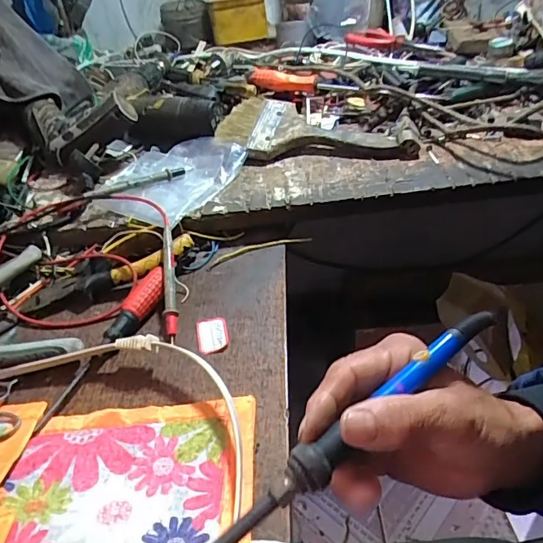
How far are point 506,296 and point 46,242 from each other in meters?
0.905

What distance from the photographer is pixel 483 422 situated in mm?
247

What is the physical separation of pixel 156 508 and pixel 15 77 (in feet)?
1.798

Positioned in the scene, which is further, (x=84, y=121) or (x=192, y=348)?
(x=84, y=121)

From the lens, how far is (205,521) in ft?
0.854

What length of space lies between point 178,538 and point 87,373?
162 mm

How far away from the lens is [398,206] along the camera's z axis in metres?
0.481

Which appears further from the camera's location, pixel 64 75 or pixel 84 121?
pixel 64 75

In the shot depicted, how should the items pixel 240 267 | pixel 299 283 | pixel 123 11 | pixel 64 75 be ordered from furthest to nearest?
pixel 299 283, pixel 123 11, pixel 64 75, pixel 240 267

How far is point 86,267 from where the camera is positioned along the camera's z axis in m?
0.441

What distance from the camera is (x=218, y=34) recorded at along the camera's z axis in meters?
0.832

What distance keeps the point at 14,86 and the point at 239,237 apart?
1.157 feet

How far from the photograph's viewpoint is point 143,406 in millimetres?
341

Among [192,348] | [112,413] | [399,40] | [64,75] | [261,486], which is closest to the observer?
[261,486]

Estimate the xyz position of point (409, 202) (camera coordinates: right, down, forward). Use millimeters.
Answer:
(138, -69, 478)

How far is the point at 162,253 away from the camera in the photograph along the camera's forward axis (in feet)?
1.442

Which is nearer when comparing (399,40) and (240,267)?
(240,267)

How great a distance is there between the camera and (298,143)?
55.2cm

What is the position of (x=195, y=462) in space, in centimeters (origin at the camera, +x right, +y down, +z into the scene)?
(-4.7, 11.9, 29.8)

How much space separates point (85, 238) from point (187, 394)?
0.227 metres

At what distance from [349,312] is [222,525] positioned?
3.456ft

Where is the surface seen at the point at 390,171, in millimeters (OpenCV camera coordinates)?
(126, -105, 504)

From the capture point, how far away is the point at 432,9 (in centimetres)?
82.7
